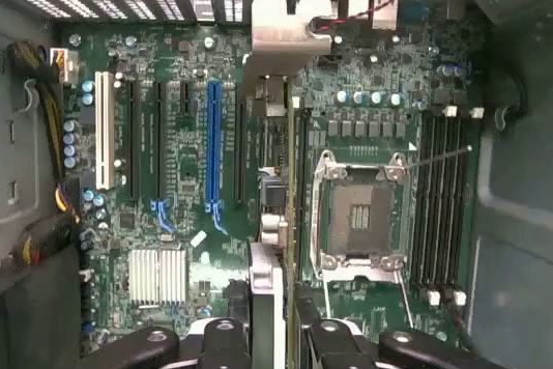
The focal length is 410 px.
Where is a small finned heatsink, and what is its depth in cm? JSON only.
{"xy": [158, 276], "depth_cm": 32.1}
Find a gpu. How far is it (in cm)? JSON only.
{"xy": [267, 315], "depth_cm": 13.2}
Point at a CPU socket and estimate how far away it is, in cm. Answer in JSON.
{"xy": [359, 218], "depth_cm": 32.1}
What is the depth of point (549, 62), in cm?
24.7
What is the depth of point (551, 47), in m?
0.244
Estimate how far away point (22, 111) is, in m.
0.265
